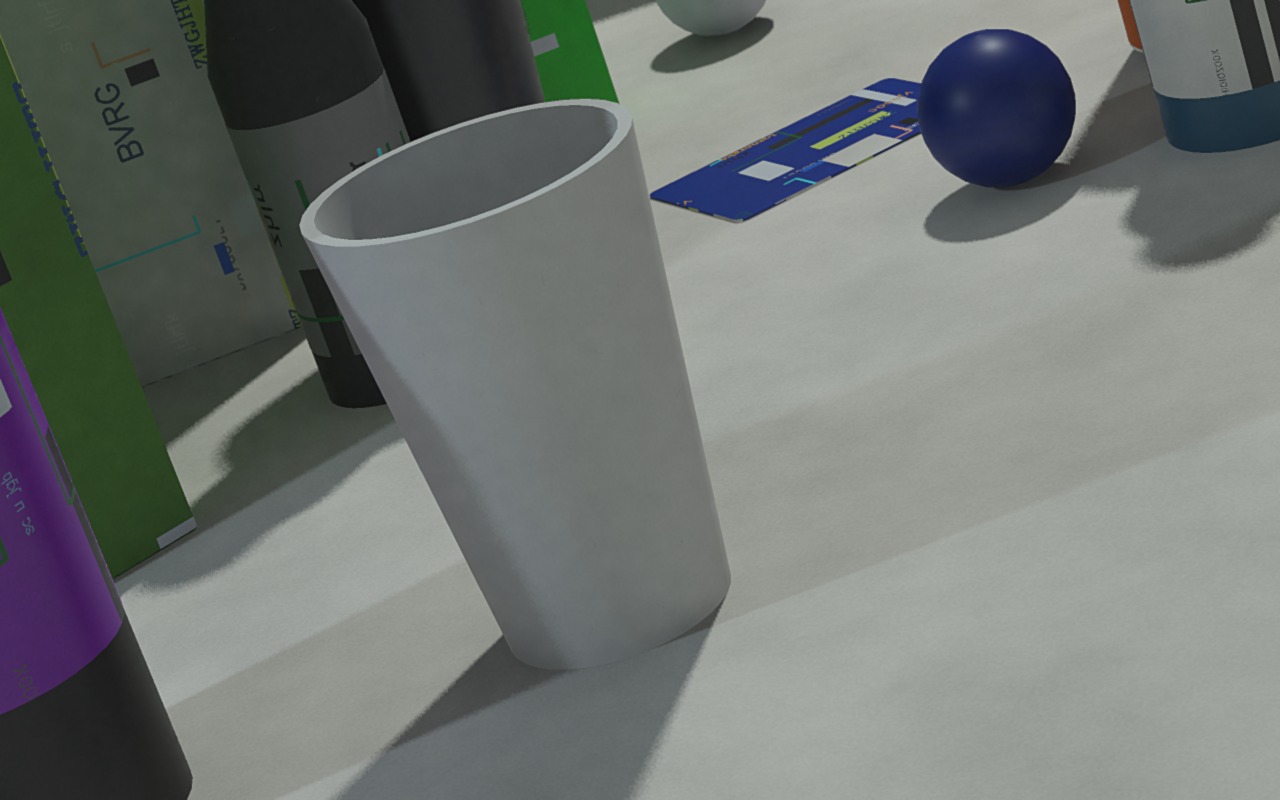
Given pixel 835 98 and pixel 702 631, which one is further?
pixel 835 98

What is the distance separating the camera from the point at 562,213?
2.102 feet

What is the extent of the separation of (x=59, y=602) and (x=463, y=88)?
265mm

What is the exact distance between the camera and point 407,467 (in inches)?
32.18

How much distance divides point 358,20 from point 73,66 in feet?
0.341

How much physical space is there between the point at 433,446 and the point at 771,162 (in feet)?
0.978

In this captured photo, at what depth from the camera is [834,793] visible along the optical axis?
603 millimetres

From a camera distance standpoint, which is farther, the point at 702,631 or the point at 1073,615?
the point at 702,631

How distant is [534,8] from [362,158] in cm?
17.6

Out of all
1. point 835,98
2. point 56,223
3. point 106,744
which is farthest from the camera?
point 835,98

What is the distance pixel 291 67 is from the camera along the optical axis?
0.830 meters

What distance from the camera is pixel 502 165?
69.9 cm

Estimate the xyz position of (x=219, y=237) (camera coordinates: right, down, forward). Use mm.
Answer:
(-117, -45, 929)

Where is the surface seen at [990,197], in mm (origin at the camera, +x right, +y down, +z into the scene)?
(91, -52, 864)

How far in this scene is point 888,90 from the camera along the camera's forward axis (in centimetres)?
97.1

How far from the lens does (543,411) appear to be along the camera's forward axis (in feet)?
2.146

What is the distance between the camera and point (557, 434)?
657 mm
